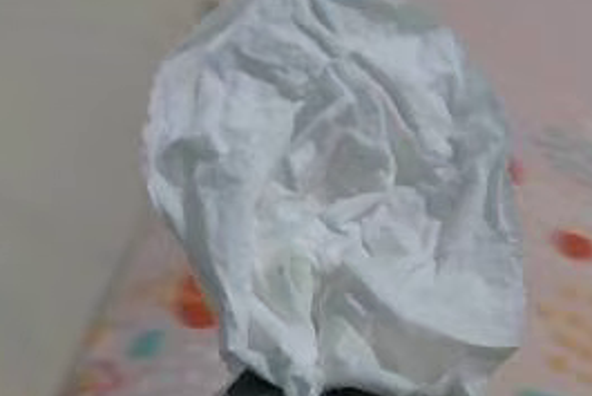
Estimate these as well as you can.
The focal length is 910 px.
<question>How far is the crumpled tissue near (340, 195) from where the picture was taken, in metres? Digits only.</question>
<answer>0.120</answer>
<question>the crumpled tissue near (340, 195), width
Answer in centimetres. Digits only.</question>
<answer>5.3</answer>
